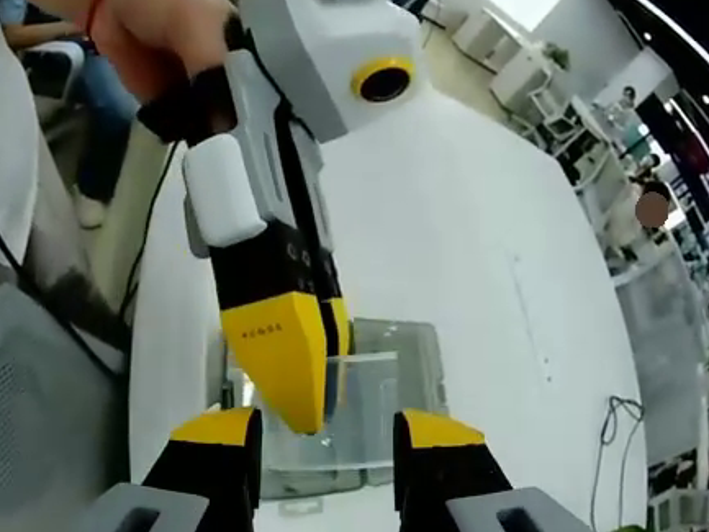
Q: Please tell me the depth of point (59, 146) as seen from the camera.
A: 91.0 cm
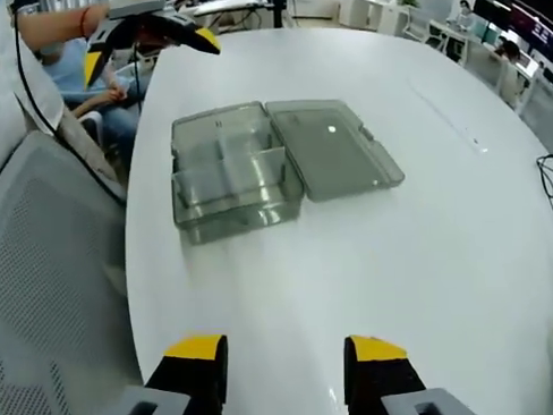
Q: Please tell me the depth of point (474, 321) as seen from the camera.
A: 16.8 cm
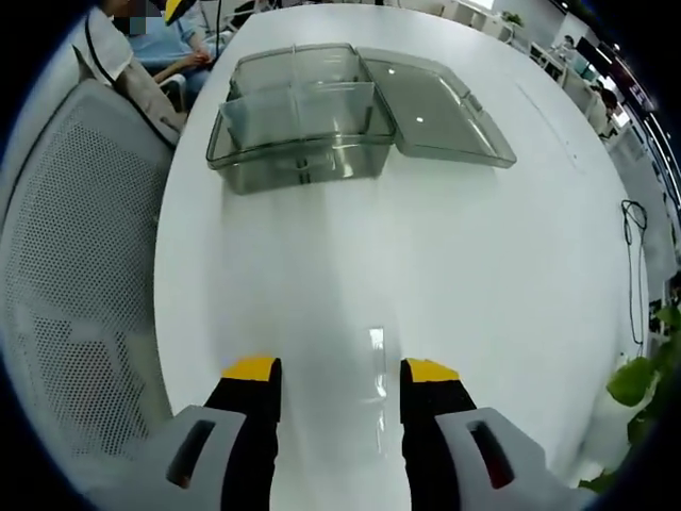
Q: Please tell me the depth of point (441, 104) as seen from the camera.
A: 16.0 cm
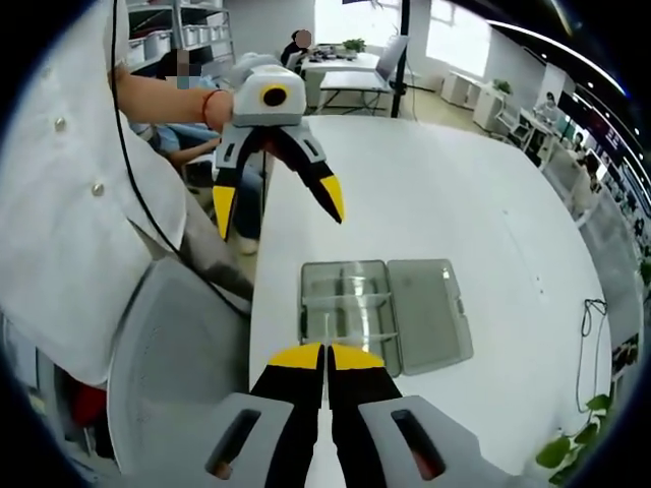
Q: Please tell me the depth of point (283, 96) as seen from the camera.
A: 16.5 cm
